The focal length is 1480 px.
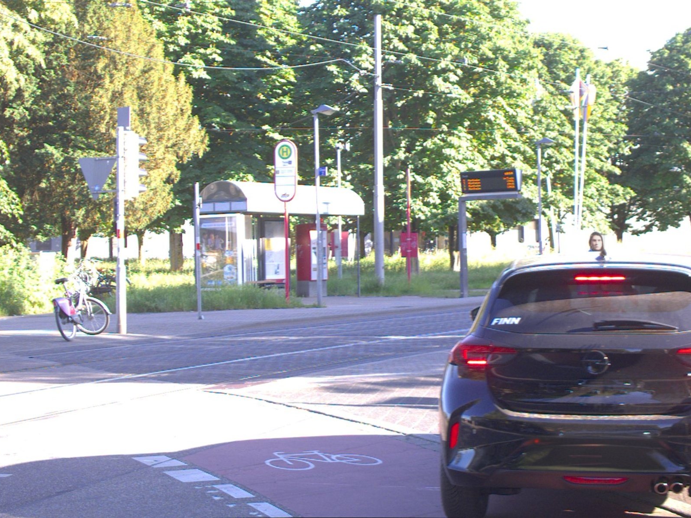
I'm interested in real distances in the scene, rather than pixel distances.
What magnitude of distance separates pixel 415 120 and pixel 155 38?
511 inches

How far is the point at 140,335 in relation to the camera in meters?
24.2

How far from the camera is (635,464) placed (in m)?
7.03

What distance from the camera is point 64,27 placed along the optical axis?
40.6 meters

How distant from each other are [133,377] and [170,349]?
14.4 ft

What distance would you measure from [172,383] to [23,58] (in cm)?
2429

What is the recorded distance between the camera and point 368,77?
49927 millimetres

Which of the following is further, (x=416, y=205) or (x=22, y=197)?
(x=416, y=205)

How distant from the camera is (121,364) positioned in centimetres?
1871

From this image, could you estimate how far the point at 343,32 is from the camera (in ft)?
166

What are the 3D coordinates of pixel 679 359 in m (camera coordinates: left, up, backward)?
(-1.60, -0.48, -7.10)

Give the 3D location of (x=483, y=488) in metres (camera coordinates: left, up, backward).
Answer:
(-0.67, -1.11, -7.18)

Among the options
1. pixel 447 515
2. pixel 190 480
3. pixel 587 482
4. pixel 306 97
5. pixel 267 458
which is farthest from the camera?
pixel 306 97

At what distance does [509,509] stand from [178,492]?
7.98 ft

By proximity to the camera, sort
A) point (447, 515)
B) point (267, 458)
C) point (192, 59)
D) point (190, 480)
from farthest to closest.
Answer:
point (192, 59)
point (267, 458)
point (190, 480)
point (447, 515)

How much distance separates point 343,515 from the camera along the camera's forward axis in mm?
8495

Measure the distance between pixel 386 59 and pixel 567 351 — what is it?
1703 inches

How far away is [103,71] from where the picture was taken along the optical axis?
42859mm

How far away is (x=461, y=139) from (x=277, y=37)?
8.52 metres

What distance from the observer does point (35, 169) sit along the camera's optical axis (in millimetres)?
41623

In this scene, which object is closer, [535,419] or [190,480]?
[535,419]

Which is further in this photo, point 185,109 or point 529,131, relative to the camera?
point 529,131

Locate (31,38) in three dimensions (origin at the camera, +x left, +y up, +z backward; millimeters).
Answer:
(8074, 5626, -37943)
